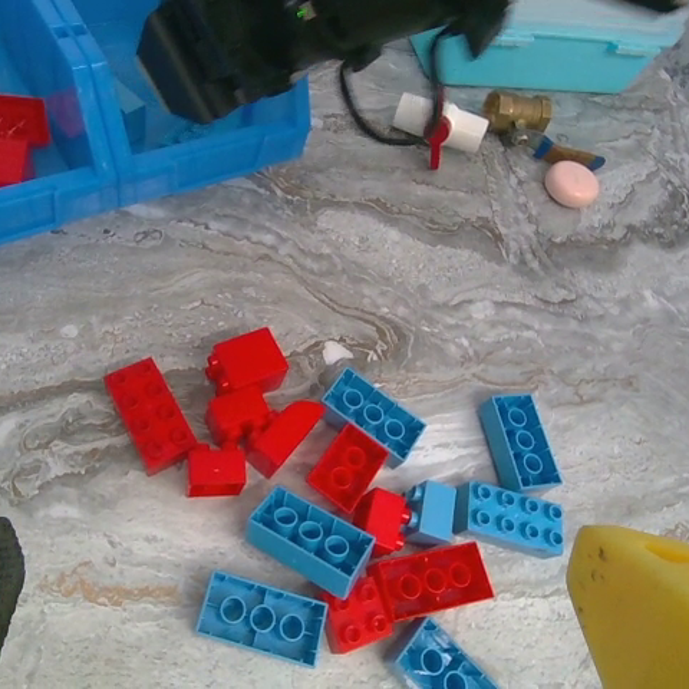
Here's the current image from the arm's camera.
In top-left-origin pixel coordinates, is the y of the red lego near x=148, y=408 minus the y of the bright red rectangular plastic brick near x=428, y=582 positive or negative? negative
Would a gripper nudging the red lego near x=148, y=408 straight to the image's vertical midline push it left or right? right
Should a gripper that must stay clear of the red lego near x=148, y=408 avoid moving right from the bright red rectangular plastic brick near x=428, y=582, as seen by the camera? no
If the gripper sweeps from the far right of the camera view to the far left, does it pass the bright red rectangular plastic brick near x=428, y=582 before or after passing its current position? before
